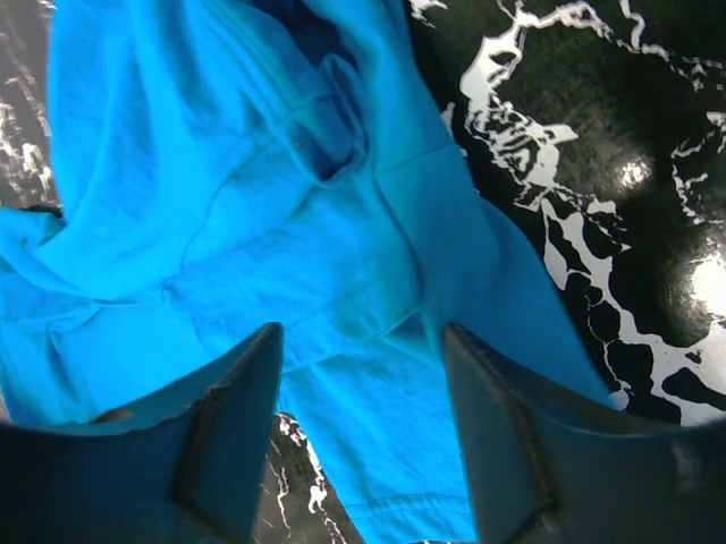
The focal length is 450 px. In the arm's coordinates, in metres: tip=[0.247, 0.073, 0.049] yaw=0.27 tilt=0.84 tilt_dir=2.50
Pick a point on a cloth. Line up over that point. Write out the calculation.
Cloth: at (258, 163)
Going straight down, the gripper lands at: (396, 316)
Error right in the image ≈ -0.051 m
Error up in the image ≈ 0.057 m
Image right, in the arm's axes = (cos(yaw), sin(yaw)) = (cos(0.27), sin(0.27)) = (0.964, 0.267)
Image up, in the arm's axes = (-sin(yaw), cos(yaw)) = (-0.267, 0.964)
Move = error right * image right + error up * image up = -0.051 * (0.964, 0.267) + 0.057 * (-0.267, 0.964) = (-0.064, 0.041) m
Target = tip + move = (0.247, 0.073) + (-0.064, 0.041) = (0.183, 0.114) m
Distance to move = sqrt((-0.064)^2 + 0.041^2) = 0.076 m
Lined up to begin with (within 0.02 m)? 0.076 >= 0.02, so no
